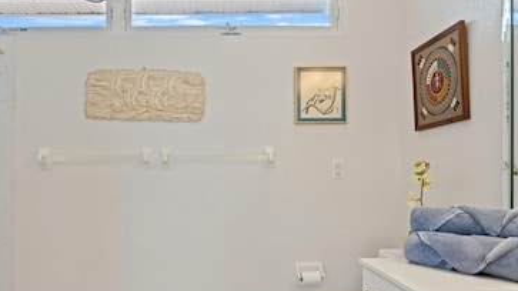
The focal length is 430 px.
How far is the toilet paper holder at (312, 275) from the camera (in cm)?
237.9
